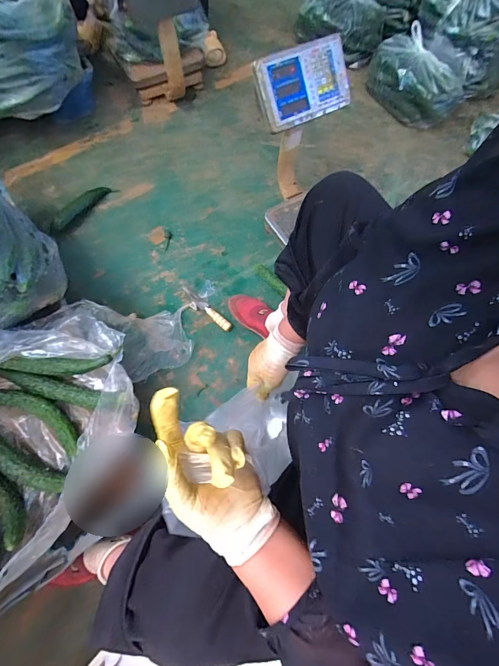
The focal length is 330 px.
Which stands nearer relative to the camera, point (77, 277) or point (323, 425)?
point (323, 425)

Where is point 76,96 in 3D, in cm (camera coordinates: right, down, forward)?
(-57.6, -78.5, 110.5)

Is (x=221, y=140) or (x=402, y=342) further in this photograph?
(x=221, y=140)

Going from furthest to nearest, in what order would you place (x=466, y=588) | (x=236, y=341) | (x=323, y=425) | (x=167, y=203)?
(x=167, y=203) > (x=236, y=341) > (x=323, y=425) > (x=466, y=588)

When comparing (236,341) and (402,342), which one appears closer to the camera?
(402,342)

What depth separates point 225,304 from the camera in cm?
96.5

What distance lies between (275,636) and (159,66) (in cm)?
159.3

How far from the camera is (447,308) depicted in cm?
22.0

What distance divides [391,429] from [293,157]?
986 millimetres

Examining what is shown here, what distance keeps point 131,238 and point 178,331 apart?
1.214 ft

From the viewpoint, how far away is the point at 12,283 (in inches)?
25.38

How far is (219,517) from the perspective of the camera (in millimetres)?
300

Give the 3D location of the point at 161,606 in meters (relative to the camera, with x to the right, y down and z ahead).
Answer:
(-0.096, 0.297, 0.361)

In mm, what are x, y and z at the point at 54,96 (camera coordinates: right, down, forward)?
(-621, -753, 1060)

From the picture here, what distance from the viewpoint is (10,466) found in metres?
0.608

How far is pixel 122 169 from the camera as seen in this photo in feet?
3.829

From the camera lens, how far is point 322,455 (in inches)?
10.31

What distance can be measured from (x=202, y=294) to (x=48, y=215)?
0.575 metres

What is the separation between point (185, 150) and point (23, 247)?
75.4 centimetres

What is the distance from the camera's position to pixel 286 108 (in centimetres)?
81.1

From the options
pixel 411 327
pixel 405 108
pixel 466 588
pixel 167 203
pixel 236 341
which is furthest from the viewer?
pixel 405 108

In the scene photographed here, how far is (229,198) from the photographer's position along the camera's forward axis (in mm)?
1131

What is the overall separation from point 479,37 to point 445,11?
0.572ft
